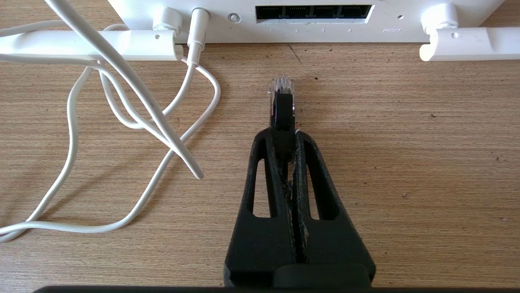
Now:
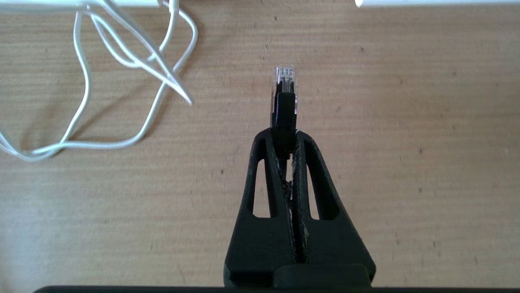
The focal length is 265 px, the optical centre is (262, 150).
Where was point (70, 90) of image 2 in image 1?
[59, 156]
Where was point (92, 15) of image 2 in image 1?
[101, 72]
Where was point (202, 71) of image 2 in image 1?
[221, 137]
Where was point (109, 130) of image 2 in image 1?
[92, 208]
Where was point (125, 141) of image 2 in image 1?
[109, 225]
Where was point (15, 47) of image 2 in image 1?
[15, 106]
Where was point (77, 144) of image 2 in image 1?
[47, 226]
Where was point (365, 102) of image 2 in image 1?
[446, 187]
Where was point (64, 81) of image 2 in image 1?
[55, 145]
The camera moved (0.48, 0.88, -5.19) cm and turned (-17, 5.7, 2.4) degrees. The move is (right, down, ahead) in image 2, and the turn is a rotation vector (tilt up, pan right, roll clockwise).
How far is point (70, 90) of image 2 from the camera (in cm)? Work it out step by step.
Same point in image 1: (59, 156)
Lens distortion: small
Without the rotation = (59, 156) rotated by (17, -5.7, -2.4) degrees = (4, 83)
Shift in x = 4 - 70 = -66 px
Pixels from centre = 4 - 262 = -258 px
Depth = (focal length * move right - pixels from centre * move ahead) / shift = (265 * 0.48 - (-258) * (-5.19)) / (-66) = (127.2 - 1339.02) / (-66) = -1211.82 / (-66) = 18.4 cm
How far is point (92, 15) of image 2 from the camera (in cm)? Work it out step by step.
Same point in image 1: (101, 72)
Lens distortion: small
Without the rotation = (101, 72) rotated by (17, -5.7, -2.4) degrees = (28, -26)
Shift in x = 28 - 92 = -64 px
Pixels from centre = 28 - 262 = -234 px
Depth = (focal length * move right - pixels from centre * move ahead) / shift = (265 * 0.48 - (-234) * (-5.19)) / (-64) = (127.2 - 1214.46) / (-64) = -1087.26 / (-64) = 17.0 cm
